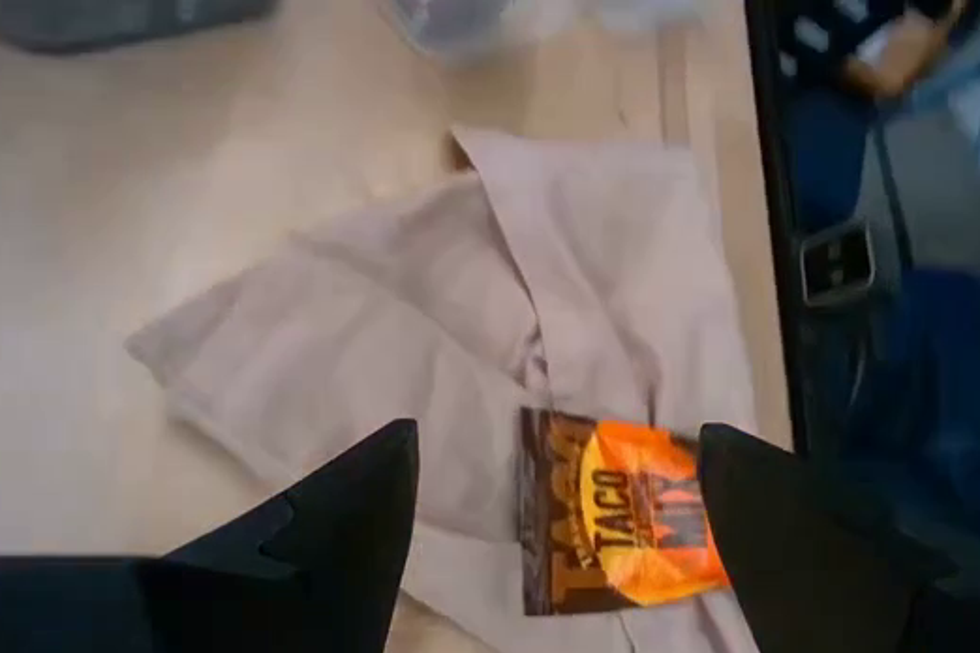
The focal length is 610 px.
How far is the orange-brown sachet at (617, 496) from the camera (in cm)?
25.0
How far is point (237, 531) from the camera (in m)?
0.07
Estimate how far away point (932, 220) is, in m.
2.06
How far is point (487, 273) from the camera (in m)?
0.28
